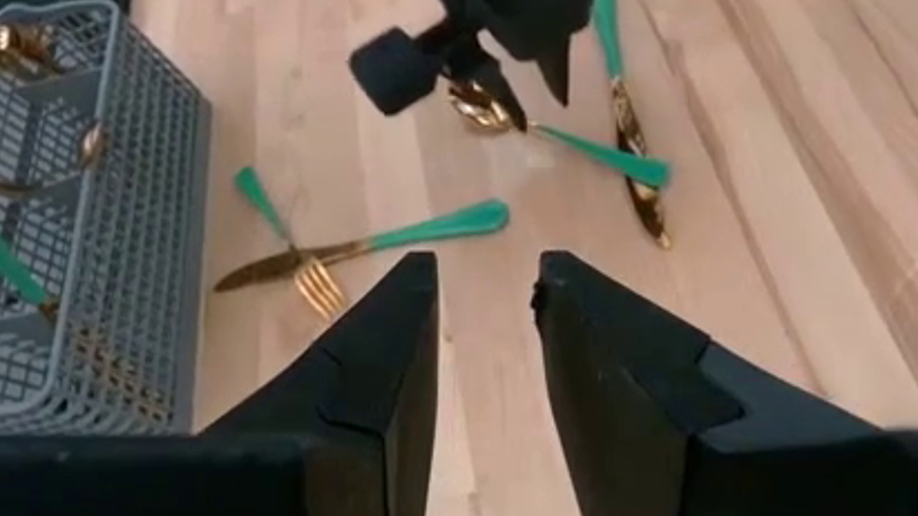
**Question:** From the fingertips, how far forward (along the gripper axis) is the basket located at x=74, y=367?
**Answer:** 25.8 cm

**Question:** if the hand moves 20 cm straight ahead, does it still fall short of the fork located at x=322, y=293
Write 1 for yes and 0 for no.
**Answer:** 1

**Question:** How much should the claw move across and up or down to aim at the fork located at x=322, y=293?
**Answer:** Left by 8.3 cm, down by 20.0 cm

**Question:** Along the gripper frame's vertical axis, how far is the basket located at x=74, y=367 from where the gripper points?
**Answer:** Down by 19.8 cm

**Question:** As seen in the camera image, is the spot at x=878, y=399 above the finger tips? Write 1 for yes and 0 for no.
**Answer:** 0

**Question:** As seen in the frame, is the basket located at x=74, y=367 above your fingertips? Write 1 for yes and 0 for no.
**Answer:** 0

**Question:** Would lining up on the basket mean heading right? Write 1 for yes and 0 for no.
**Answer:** 0

